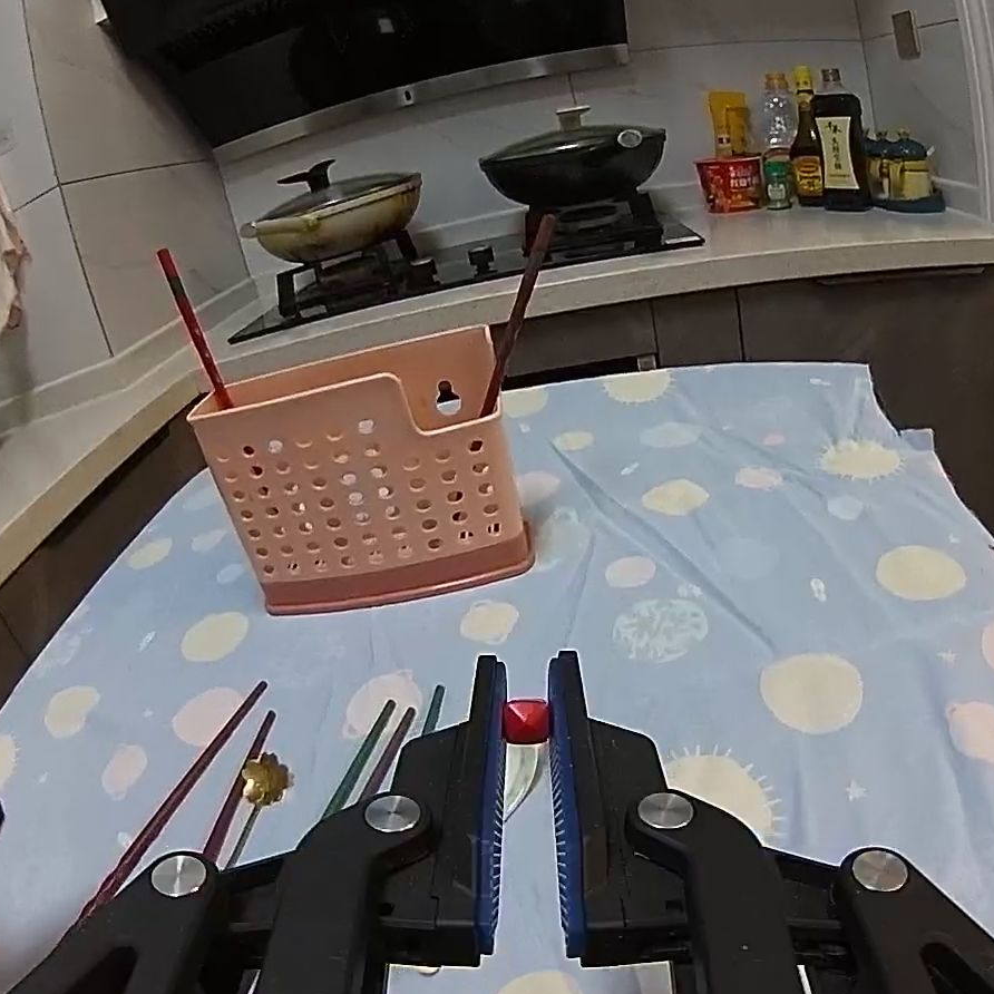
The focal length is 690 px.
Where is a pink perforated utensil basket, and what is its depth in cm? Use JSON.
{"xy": [360, 490], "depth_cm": 39.3}
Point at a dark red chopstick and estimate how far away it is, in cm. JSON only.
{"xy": [168, 808], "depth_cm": 30.0}
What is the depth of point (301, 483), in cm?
38.9
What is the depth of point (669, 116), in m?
1.239
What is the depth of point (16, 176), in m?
0.770
